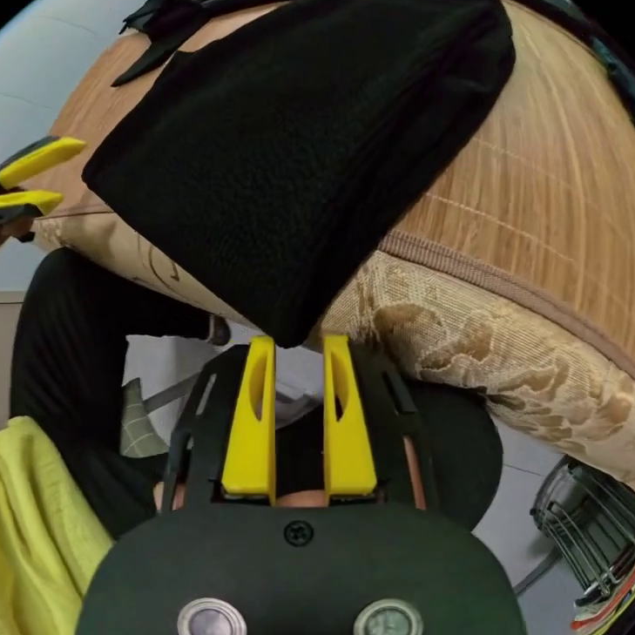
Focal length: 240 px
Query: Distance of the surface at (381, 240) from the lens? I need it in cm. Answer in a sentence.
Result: The range from the camera to the surface at (381, 240) is 16.8 centimetres.
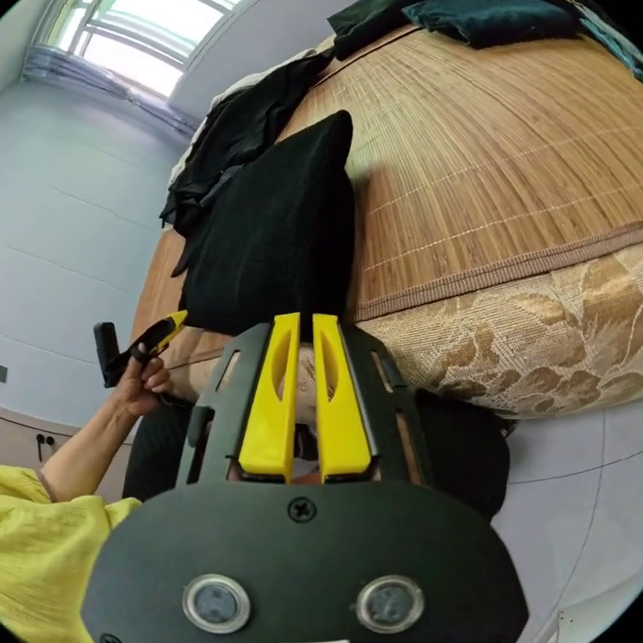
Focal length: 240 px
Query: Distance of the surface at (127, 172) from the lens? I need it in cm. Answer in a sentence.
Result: The range from the camera to the surface at (127, 172) is 151.2 centimetres.
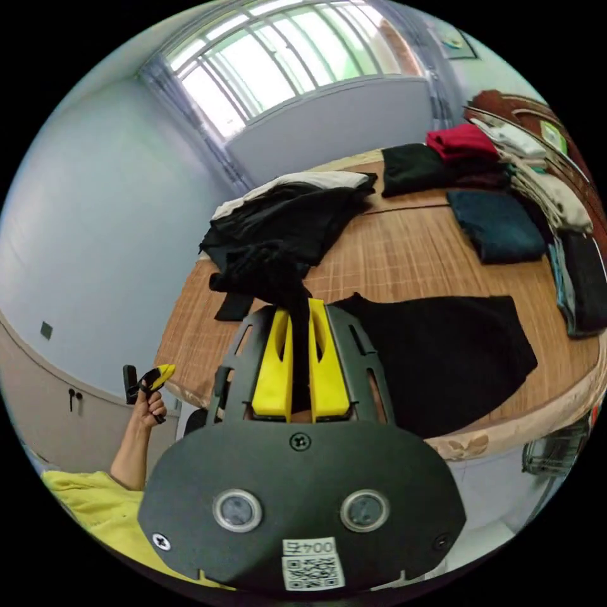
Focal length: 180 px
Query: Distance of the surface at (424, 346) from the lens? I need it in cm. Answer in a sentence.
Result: The range from the camera to the surface at (424, 346) is 35.4 centimetres.
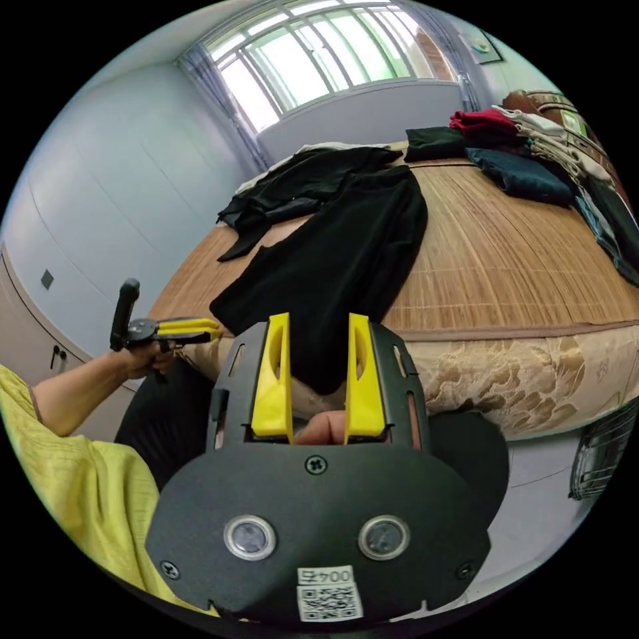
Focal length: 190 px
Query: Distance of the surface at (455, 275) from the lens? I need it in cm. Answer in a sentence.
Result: The range from the camera to the surface at (455, 275) is 24.2 centimetres.
